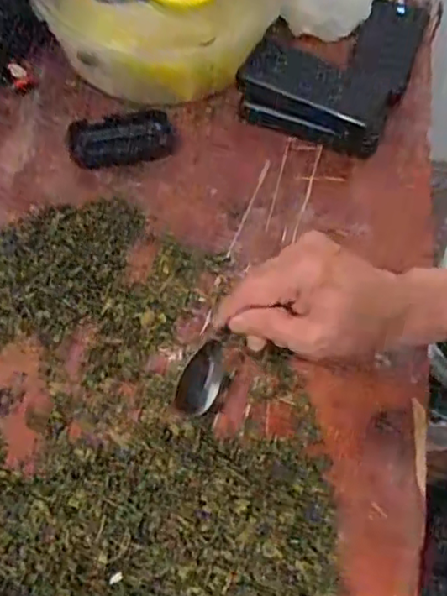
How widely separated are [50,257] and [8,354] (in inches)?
3.96

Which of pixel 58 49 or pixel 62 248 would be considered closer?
pixel 62 248

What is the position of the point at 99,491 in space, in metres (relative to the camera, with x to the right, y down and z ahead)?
(-0.093, 0.146, 0.437)

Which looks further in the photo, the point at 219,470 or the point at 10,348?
the point at 10,348

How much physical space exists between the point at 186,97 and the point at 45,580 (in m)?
0.52

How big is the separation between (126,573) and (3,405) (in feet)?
0.59

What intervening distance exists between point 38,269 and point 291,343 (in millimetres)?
274

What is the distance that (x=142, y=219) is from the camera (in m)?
0.62

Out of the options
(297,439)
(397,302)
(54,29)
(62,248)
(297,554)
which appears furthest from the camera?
(54,29)

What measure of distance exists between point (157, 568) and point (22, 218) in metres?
0.36

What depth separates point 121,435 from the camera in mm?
499

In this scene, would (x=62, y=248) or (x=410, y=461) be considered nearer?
(x=410, y=461)

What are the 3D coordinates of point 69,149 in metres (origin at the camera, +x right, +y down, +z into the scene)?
(-0.160, -0.152, 0.628)

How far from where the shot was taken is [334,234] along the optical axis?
25.90 inches

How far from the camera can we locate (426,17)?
33.26 inches

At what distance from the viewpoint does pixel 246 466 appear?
0.47 m

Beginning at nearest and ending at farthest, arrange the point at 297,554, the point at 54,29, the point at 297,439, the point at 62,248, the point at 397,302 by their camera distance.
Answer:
the point at 397,302
the point at 297,554
the point at 297,439
the point at 62,248
the point at 54,29

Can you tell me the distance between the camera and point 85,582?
16.74 inches

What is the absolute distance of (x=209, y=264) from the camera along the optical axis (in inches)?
23.41

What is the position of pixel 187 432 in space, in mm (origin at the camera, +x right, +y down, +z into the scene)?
(-30, 115, 499)

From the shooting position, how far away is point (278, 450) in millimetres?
492

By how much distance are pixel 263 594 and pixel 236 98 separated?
508mm

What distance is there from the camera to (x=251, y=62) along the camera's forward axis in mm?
664
